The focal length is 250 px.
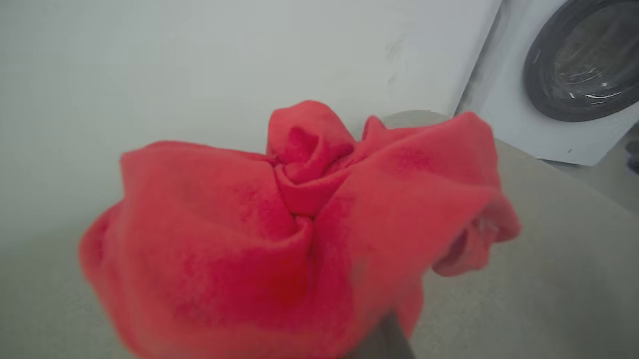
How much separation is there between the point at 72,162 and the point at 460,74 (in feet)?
3.641

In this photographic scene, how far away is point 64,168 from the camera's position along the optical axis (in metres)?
0.386

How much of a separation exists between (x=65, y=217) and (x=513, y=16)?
125.3 cm

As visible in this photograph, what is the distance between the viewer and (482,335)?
219 mm

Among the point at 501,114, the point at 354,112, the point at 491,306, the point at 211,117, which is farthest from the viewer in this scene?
the point at 501,114

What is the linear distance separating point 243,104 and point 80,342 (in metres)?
0.423

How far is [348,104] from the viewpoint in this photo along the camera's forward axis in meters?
0.670

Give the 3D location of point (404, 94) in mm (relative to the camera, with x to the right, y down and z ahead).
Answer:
(277, -248, 782)

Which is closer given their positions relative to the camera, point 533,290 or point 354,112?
point 533,290

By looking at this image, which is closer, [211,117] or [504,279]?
[504,279]

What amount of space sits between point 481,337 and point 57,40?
603 mm

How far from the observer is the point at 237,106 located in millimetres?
499

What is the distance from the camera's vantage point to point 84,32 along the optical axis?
316mm

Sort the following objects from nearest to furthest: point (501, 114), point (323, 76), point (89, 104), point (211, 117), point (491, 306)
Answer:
point (491, 306), point (89, 104), point (211, 117), point (323, 76), point (501, 114)

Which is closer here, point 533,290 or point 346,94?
point 533,290

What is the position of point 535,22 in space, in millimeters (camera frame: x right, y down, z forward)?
(687, -471, 731)

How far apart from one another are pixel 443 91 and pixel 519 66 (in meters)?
0.233

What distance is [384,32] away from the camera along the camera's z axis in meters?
0.606

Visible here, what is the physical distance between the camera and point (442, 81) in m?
0.861

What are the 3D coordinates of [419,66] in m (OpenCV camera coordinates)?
(0.312, -0.326, 0.748)

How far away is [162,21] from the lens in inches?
14.13

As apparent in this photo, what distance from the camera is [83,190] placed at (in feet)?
1.376

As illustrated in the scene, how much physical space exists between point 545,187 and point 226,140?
596 millimetres
